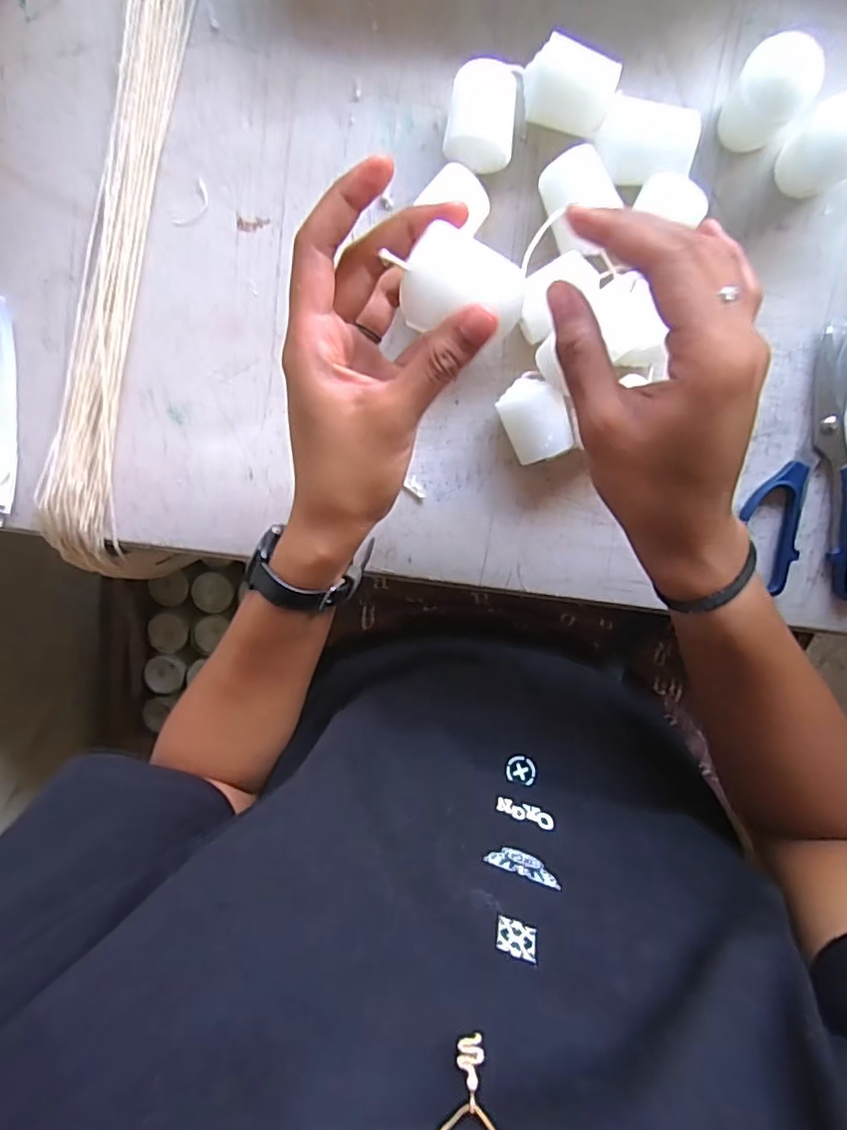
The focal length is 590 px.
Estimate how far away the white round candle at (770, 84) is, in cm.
32.1
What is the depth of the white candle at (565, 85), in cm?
33.1
